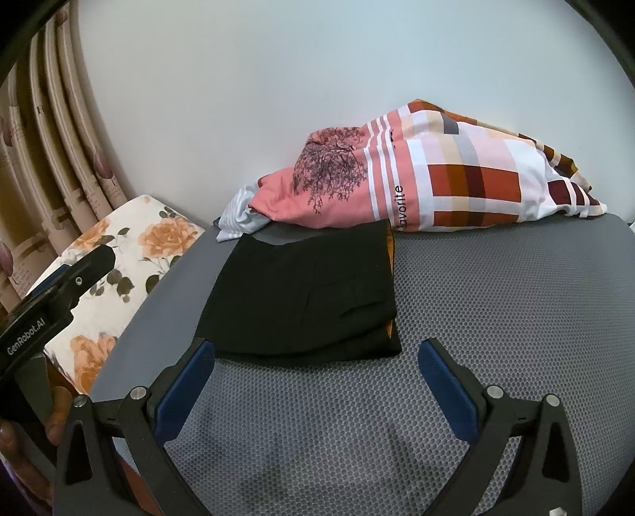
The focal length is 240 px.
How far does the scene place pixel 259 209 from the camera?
0.491m

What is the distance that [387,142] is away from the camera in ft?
1.267

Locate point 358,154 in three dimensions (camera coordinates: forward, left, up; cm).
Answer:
(38.3, -7.2, 19.7)

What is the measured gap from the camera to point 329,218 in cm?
42.2

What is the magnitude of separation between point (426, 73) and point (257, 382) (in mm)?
613

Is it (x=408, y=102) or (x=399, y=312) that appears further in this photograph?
(x=408, y=102)

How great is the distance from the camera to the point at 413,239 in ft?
1.248

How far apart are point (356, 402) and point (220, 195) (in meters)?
0.682

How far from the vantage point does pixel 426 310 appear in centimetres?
27.7

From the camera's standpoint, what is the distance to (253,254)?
412mm

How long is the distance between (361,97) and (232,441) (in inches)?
24.39

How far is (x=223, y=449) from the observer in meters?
0.203

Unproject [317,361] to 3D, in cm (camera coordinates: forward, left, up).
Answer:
(24.8, -0.1, -9.7)

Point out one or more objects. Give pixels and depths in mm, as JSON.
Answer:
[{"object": "pants", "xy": [306, 294], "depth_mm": 301}]

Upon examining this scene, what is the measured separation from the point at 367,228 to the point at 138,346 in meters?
0.466

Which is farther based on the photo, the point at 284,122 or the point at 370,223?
the point at 284,122

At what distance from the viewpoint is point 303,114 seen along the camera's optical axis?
0.473 meters

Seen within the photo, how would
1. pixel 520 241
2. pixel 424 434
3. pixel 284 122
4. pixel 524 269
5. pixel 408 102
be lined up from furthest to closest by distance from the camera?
pixel 284 122 → pixel 408 102 → pixel 520 241 → pixel 524 269 → pixel 424 434
